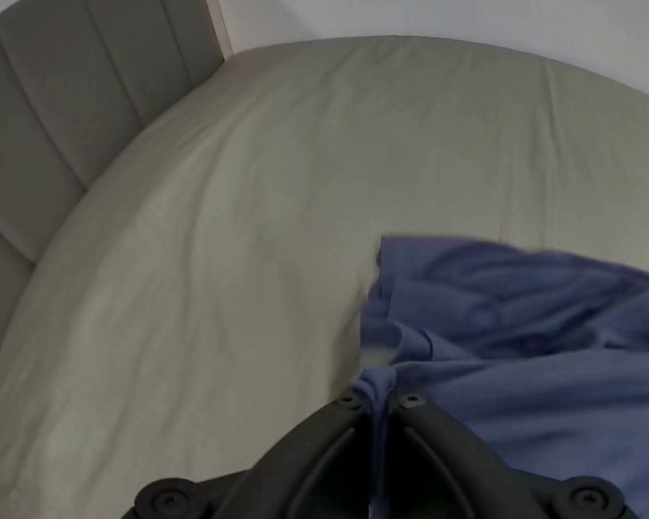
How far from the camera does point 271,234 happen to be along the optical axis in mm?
221

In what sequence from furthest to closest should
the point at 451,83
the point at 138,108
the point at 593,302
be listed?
the point at 138,108 > the point at 451,83 > the point at 593,302

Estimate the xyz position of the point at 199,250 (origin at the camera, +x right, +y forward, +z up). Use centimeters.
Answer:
(-10.2, 22.7, 0.7)

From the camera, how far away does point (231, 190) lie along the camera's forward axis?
0.263m

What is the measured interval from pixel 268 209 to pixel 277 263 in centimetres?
5.7

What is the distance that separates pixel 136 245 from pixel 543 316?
33.6 cm

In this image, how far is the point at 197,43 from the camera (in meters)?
0.505

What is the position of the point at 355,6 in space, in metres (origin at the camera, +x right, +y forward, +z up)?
(0.038, 0.483, 0.546)

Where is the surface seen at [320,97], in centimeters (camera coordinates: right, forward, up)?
(-1.1, 34.5, 20.8)

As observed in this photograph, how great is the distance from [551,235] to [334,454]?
0.209 meters

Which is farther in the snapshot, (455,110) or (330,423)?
(455,110)

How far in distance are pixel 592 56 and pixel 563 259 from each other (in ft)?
2.069

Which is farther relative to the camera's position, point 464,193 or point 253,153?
point 253,153

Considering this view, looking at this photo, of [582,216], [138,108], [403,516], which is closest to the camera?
[403,516]

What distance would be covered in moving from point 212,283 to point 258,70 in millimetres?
455

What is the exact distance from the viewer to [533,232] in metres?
0.178

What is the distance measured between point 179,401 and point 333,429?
5.24 inches

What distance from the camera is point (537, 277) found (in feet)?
0.513

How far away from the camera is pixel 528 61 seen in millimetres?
374

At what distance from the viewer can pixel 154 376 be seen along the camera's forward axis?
173 mm

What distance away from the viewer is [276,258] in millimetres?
207

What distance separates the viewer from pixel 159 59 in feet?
1.415

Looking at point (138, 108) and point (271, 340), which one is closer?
point (271, 340)
